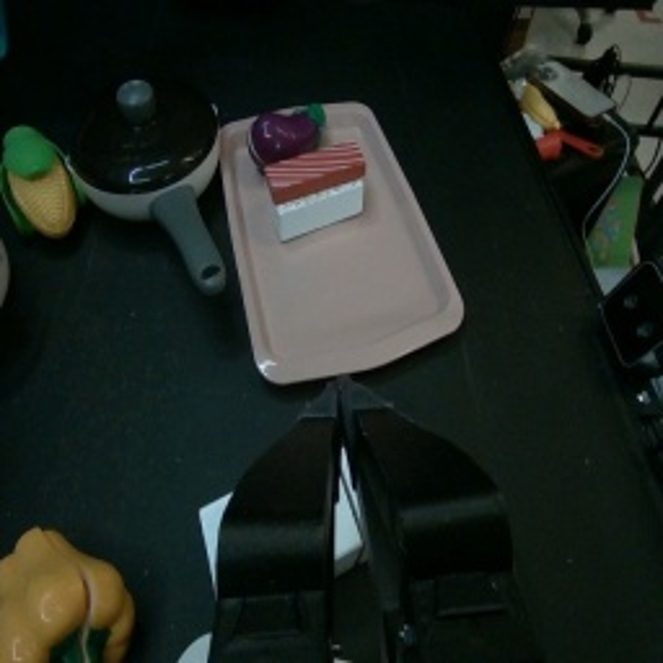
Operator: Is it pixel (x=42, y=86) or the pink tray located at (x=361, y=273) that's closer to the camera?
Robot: pink tray located at (x=361, y=273)
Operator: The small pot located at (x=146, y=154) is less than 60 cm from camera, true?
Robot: yes
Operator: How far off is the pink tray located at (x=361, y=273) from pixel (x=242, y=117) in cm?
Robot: 18.9
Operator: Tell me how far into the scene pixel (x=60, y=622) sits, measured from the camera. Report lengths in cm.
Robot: 16.9
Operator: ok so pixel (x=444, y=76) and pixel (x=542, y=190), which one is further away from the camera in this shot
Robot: pixel (x=444, y=76)
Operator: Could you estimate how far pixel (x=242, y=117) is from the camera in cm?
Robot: 40.1
